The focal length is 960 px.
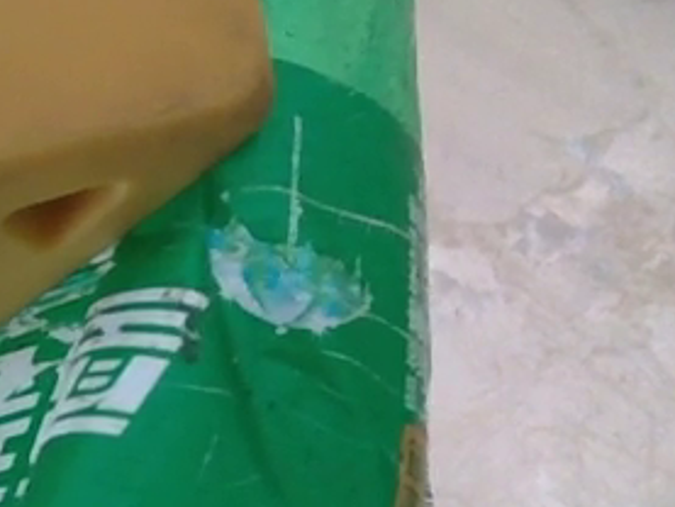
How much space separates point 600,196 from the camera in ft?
1.075

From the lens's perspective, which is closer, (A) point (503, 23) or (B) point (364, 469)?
(B) point (364, 469)

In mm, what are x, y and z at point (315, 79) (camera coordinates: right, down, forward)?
(-1, -11, 64)

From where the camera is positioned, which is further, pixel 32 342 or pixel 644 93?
pixel 644 93

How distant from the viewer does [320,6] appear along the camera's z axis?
67 millimetres

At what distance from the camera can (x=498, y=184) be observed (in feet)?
1.208

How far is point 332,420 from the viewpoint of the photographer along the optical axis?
5.8 cm

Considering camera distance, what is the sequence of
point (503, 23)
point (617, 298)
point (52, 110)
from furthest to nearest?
point (503, 23) → point (617, 298) → point (52, 110)

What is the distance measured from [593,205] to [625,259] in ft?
0.083

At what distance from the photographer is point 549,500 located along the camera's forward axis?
307 mm

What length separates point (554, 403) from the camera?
12.48 inches

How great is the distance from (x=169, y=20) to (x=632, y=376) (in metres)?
0.269

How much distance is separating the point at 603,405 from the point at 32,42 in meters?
0.280

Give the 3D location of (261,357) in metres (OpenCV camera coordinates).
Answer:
(-0.005, 0.006, 0.057)

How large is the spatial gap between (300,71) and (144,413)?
25mm

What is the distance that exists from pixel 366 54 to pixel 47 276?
0.089ft

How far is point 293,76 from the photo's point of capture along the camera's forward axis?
64mm

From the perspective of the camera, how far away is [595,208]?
0.327 m

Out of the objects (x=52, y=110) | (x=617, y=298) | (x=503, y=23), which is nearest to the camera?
(x=52, y=110)

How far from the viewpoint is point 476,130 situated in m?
0.387

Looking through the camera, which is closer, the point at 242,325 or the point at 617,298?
the point at 242,325

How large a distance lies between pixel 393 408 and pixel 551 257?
0.285 metres

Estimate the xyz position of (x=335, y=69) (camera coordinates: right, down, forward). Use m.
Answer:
(0.000, -0.012, 0.066)
